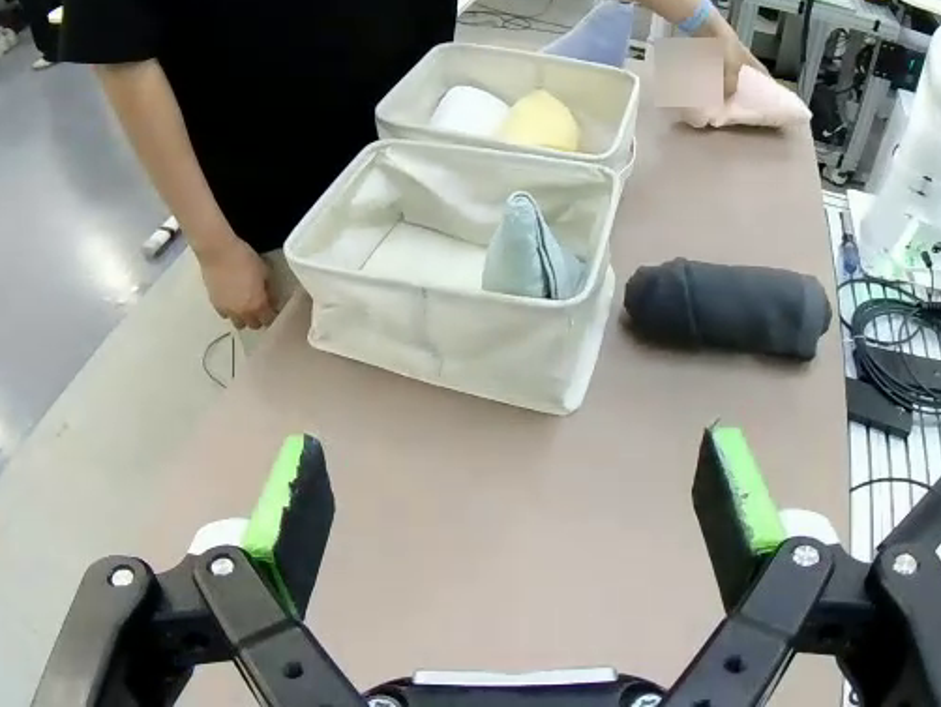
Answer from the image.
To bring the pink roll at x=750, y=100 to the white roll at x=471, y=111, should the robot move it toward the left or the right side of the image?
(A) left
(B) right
A
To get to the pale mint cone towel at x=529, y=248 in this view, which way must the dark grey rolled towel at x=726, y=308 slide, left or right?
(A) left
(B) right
A
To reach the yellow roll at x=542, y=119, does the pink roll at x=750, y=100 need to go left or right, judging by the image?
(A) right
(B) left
B
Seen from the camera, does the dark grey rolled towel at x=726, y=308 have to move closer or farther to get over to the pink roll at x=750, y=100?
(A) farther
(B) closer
A
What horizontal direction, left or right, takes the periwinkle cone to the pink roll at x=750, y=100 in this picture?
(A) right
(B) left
A
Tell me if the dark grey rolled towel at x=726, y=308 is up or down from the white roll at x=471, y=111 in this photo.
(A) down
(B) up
A
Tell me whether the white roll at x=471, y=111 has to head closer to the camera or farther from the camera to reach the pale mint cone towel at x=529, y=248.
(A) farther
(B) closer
B
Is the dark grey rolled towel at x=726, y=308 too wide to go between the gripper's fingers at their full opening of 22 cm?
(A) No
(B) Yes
A
